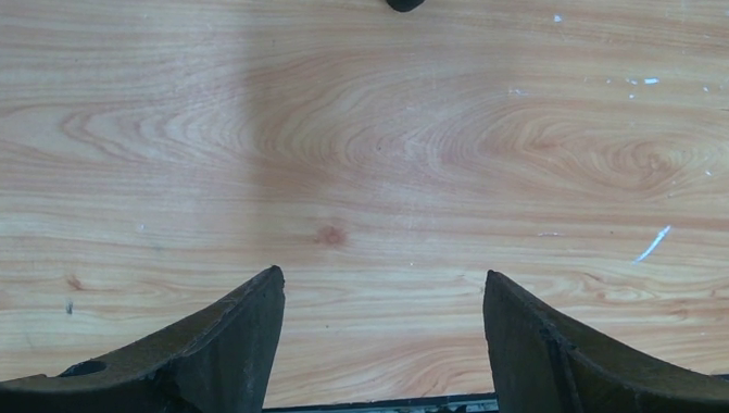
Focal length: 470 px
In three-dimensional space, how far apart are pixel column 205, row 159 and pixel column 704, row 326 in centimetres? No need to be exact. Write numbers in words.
thirty-six centimetres
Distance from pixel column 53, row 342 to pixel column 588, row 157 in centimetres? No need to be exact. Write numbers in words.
thirty-one centimetres
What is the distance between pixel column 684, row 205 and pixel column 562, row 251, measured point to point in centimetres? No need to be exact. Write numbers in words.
nine centimetres
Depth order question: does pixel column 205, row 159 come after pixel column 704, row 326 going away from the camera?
no
